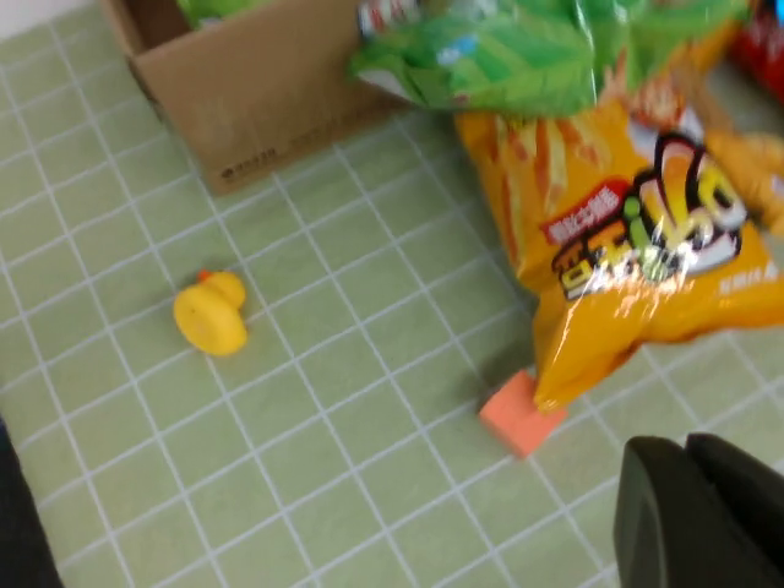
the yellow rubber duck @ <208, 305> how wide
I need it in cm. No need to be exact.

4 cm

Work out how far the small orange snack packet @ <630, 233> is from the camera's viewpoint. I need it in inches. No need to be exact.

16 in

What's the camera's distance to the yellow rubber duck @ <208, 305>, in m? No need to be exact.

0.45 m

